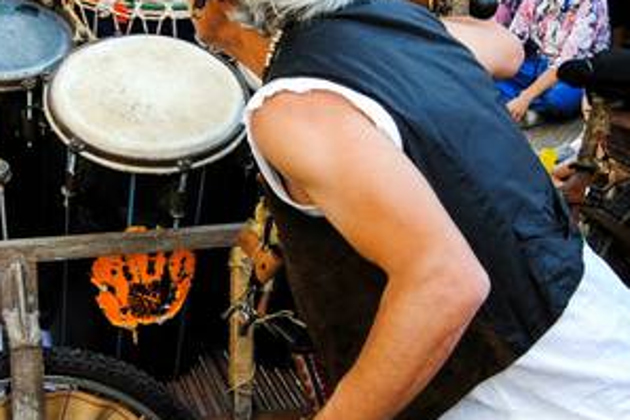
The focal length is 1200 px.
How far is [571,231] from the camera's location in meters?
2.22

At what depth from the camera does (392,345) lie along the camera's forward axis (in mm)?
1864

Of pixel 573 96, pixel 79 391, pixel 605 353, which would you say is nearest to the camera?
pixel 605 353

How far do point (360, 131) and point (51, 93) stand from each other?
1.44m

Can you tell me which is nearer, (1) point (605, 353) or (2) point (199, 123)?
(1) point (605, 353)

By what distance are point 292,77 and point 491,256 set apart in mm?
446

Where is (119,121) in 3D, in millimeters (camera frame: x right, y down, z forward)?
(-499, -227, 3039)

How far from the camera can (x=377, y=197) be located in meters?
1.82

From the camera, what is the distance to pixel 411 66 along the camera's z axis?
203 cm

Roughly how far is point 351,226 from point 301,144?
0.49ft

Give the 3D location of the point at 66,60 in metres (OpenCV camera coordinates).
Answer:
(-0.67, -0.41, 3.19)

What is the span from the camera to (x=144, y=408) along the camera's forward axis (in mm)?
2840

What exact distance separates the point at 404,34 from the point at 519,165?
0.30m

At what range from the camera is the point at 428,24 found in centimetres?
220

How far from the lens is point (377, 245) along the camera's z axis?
1847 mm

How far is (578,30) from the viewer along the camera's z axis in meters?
6.78

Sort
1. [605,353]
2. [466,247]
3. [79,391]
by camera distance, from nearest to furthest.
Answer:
1. [466,247]
2. [605,353]
3. [79,391]

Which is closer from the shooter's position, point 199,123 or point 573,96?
point 199,123

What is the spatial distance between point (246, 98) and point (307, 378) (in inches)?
30.3

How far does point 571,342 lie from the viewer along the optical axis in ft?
7.07

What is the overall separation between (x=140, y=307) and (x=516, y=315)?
1.34m

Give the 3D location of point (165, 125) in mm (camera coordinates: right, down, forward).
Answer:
(-381, -217, 3058)
